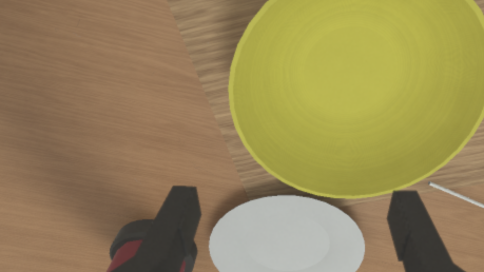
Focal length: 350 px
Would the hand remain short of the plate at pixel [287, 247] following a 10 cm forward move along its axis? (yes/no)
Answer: yes
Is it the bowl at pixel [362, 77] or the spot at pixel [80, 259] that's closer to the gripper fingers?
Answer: the bowl at pixel [362, 77]
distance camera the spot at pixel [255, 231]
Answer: 37.2 cm
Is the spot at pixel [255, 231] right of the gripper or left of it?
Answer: left
